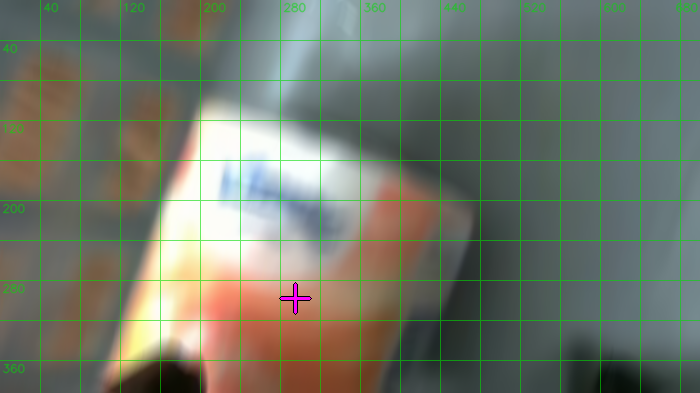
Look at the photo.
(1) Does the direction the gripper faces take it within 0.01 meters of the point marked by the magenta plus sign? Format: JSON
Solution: {"result": false}
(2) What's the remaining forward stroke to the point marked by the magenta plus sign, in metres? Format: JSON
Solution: {"result_m": 0.006}
